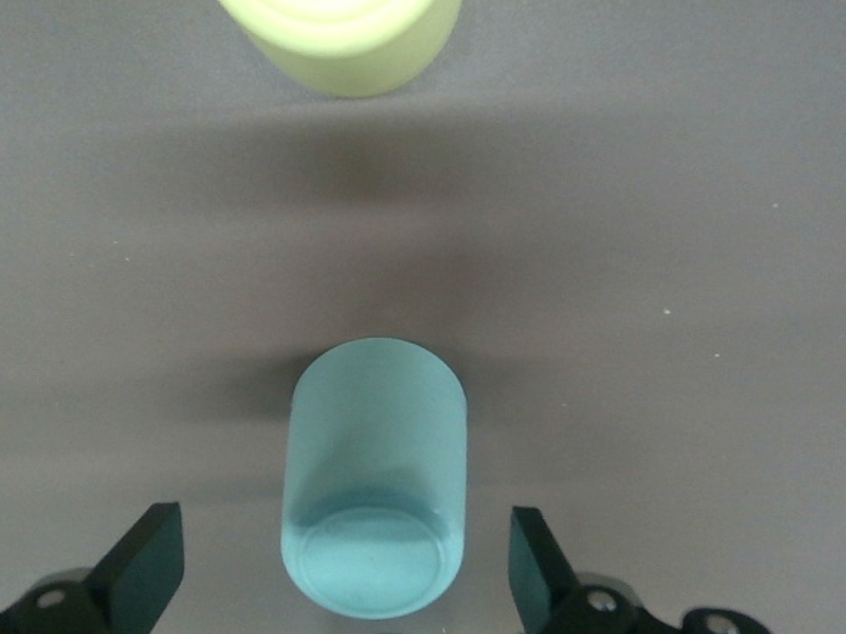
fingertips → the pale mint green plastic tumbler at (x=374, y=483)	1.3 centimetres
